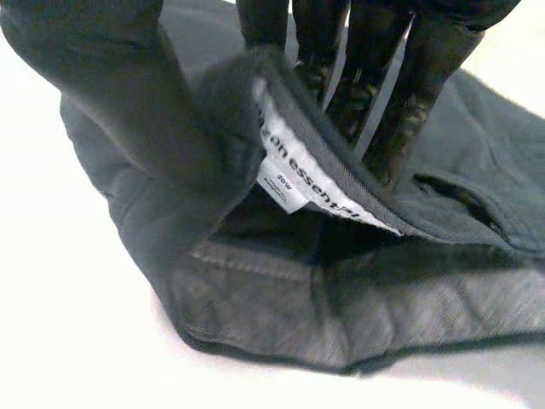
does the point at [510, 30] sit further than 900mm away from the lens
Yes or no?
No.

